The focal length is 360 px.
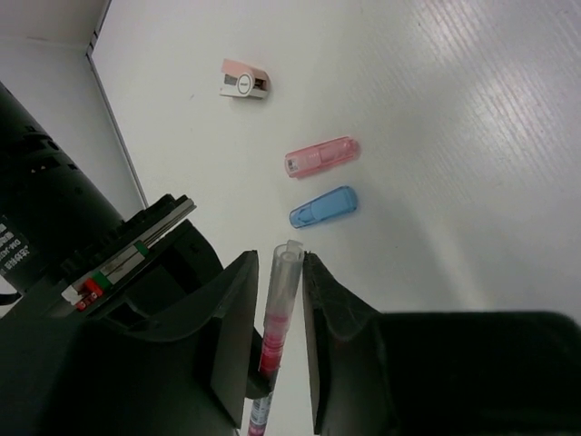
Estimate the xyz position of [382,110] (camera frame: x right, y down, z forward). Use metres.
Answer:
(0.079, -0.096, 0.317)

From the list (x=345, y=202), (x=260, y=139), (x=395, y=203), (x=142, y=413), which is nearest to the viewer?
(x=142, y=413)

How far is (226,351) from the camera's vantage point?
88 mm

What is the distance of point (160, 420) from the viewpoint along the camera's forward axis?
2.15 inches

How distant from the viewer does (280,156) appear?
40.4 centimetres

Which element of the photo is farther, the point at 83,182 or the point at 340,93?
the point at 340,93

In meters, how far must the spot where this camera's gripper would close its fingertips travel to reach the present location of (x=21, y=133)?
0.129

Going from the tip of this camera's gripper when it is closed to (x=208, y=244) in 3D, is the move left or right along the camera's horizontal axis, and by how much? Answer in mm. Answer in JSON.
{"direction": "left", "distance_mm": 36}

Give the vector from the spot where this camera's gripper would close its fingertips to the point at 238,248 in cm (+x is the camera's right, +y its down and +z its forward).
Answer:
(-6.8, 2.2, 32.8)

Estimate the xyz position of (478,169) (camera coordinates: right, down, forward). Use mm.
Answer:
(143, -38, 273)

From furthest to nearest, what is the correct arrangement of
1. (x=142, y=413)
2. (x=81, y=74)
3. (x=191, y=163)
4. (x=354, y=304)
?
(x=81, y=74), (x=191, y=163), (x=354, y=304), (x=142, y=413)

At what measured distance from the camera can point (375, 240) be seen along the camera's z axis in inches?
13.42

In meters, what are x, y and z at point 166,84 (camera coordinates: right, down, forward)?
(-0.191, -0.200, 0.531)

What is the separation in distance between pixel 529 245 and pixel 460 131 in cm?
10.0

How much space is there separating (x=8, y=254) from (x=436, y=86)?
297mm

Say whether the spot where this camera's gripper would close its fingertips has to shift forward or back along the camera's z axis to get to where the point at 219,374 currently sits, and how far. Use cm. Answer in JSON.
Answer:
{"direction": "back", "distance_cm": 6.9}

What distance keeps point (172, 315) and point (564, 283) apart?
275 mm

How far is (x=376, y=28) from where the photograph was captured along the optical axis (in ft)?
1.014

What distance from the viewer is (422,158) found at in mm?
300

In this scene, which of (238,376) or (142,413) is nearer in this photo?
(142,413)

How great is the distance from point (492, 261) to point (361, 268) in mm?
119

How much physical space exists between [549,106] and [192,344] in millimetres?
279

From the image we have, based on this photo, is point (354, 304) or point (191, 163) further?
point (191, 163)

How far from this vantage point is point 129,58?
0.593 m

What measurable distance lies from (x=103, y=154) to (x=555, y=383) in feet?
2.558

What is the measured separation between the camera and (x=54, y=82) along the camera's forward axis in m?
0.692

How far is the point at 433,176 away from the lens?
29.6 centimetres
